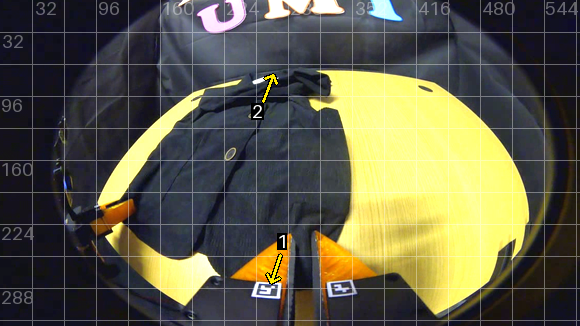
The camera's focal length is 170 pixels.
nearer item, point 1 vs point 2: point 1
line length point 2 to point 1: 0.622m
